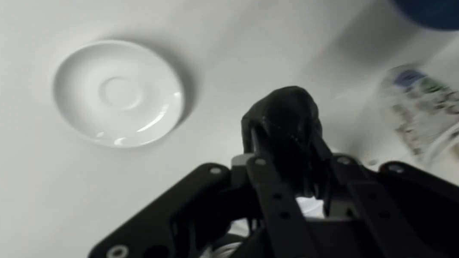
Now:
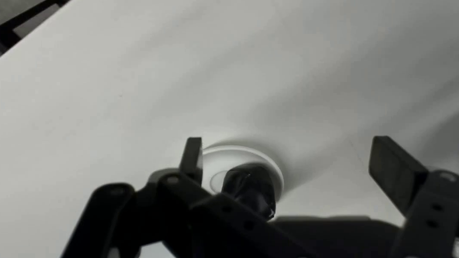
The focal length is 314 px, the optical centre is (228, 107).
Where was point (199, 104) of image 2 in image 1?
[49, 1]
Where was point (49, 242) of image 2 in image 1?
out of view
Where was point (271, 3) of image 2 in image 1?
out of view
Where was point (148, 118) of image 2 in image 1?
[5, 34]
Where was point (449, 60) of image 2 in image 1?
out of view
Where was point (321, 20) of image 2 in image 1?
out of view
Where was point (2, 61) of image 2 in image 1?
out of view
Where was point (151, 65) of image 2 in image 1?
out of view
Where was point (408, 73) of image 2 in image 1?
out of view
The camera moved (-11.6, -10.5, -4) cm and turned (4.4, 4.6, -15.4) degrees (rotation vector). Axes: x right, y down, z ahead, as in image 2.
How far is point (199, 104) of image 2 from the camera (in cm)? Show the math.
Same point in image 1: (49, 1)
Lens distortion: small
With the camera's turn undone = (49, 1) rotated by (-4.4, -4.6, 15.4) degrees = (53, -25)
Disparity in x = 53 − 199 = -146 px
Pixels from centre = 53 − 228 = -175 px
Depth = (focal length × move right − pixels from centre × move ahead) / disparity = (314 × (-11.6) − (-175) × (-4)) / (-146) = (-3642.4 − 700) / (-146) = -4342.4 / (-146) = 29.7 cm
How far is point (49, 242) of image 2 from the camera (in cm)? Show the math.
Same point in image 1: out of view, so can't triangulate
Depth by eye ≈ 39.4 cm
